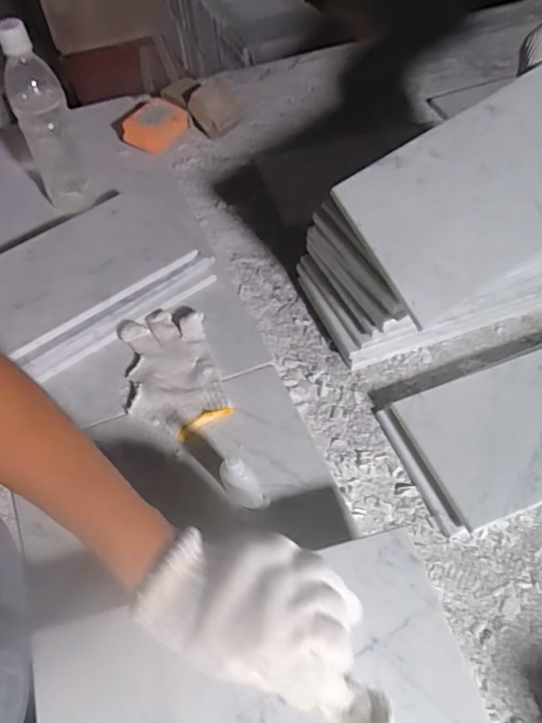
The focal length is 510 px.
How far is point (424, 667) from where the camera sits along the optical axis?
0.336 metres

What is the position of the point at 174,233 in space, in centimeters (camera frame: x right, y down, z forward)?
(-12.5, -15.6, 69.9)

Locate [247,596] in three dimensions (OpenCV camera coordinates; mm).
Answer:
(-14, 138, 279)

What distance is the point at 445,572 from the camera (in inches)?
17.97

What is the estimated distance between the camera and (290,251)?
0.780 meters

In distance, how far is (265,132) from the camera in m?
0.900

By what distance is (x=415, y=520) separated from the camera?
0.489 metres

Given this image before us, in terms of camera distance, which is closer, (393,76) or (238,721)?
(238,721)

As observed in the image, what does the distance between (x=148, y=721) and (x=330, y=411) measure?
351 mm

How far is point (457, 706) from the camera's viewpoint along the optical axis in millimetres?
320

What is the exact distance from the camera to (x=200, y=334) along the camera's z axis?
609 mm

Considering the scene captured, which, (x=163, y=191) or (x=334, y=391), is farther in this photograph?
(x=163, y=191)

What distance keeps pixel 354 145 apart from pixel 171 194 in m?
0.283

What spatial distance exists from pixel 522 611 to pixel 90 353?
20.55 inches

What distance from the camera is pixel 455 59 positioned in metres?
1.026

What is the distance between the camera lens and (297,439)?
1.759 ft

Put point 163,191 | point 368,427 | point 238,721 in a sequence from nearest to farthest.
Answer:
point 238,721, point 368,427, point 163,191

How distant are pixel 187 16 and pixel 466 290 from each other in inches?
76.67

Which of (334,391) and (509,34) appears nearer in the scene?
(334,391)

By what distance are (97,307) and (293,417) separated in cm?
25.7

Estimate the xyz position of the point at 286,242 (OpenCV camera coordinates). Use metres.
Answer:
(0.021, -0.160, 0.779)

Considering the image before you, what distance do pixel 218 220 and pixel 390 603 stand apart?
570 millimetres

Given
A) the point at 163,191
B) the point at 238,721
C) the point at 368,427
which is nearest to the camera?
the point at 238,721
